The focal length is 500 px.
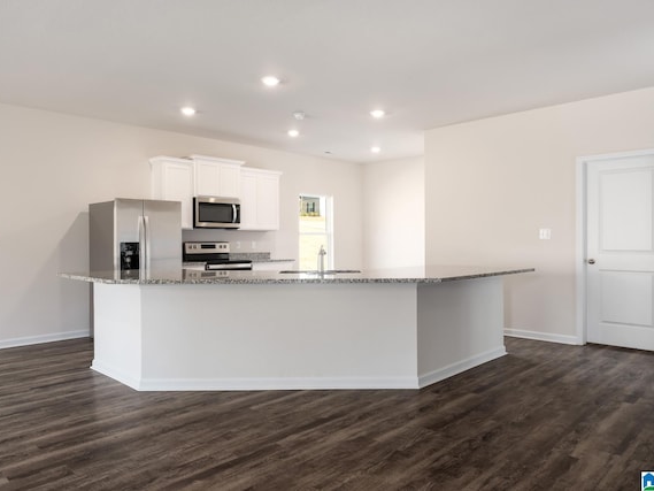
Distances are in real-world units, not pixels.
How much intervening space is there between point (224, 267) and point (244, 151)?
1.88m

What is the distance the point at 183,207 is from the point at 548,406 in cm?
457

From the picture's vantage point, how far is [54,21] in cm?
323

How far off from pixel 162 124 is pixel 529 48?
4.17 m

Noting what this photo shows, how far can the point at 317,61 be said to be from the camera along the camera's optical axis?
399cm

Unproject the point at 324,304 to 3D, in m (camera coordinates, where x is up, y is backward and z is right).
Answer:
(-0.43, -3.68, -0.02)

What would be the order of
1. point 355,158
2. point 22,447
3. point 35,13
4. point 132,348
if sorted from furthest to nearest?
point 355,158 > point 132,348 > point 35,13 > point 22,447

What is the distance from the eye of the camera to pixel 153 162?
6143 mm

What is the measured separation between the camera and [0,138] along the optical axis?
201 inches

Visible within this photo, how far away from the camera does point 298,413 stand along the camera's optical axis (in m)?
3.12

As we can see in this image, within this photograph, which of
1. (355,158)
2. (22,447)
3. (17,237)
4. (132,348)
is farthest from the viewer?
(355,158)

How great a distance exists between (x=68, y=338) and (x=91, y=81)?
2.87 meters

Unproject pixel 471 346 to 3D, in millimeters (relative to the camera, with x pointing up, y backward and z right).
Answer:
(-869, -4327, 1243)

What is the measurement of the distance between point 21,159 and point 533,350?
5.60m

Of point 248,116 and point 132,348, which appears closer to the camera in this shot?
point 132,348

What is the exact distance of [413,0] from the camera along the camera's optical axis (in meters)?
3.00

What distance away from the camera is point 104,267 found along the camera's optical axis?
536 centimetres

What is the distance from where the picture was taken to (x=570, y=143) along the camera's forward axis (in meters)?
5.24

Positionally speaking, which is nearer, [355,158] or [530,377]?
[530,377]

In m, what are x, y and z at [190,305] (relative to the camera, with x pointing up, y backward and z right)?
(-0.43, -3.63, -0.99)

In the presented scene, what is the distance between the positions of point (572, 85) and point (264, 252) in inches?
182

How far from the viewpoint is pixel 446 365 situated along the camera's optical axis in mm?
4006

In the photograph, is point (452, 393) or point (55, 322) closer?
point (452, 393)
